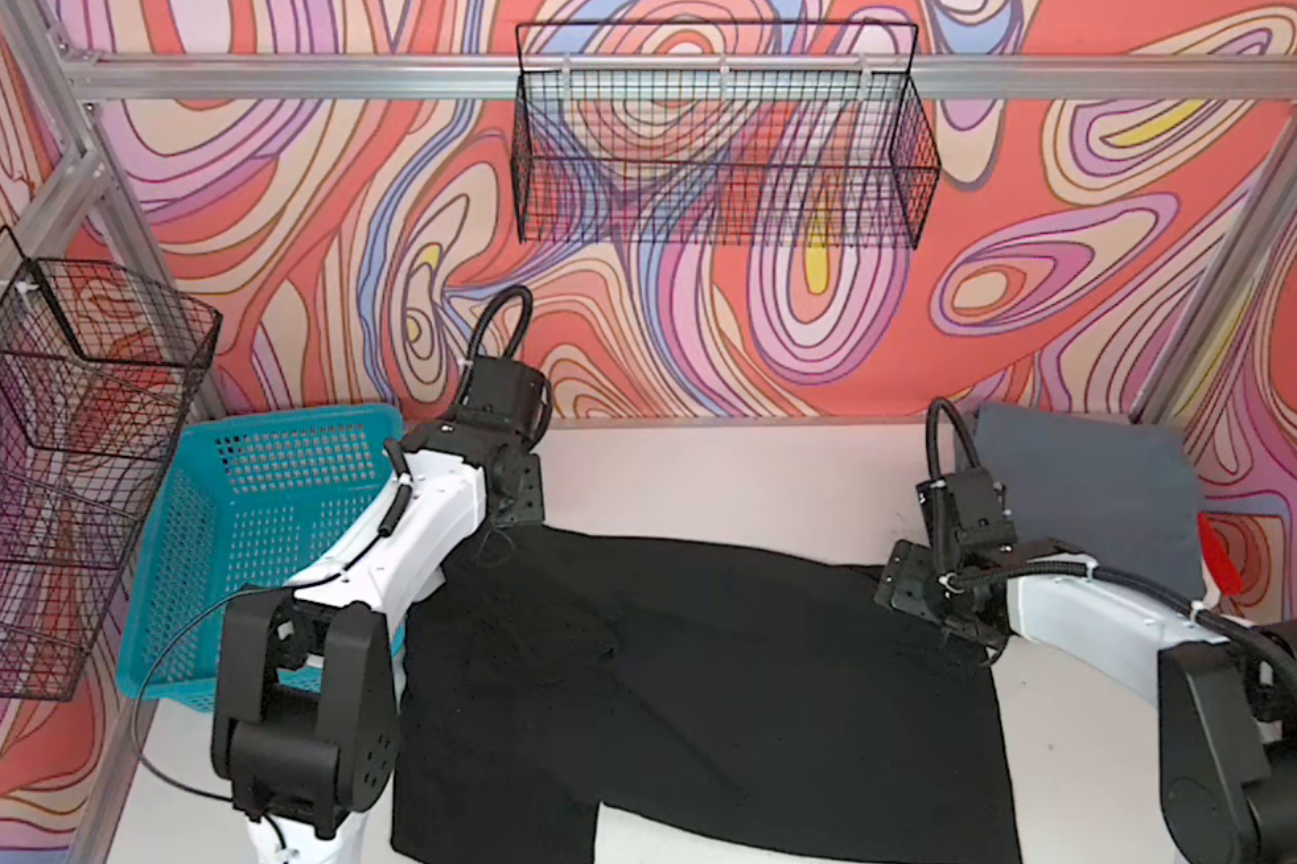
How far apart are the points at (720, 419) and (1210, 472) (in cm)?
59.9
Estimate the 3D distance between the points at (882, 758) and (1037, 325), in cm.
62.4
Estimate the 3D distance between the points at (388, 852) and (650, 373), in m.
0.65
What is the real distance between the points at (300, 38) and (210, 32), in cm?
8.1
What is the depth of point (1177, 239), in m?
1.10
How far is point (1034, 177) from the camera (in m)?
1.04
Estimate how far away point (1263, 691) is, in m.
0.56
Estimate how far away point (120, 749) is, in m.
1.00
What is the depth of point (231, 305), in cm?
113.1
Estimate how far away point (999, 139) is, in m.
1.01
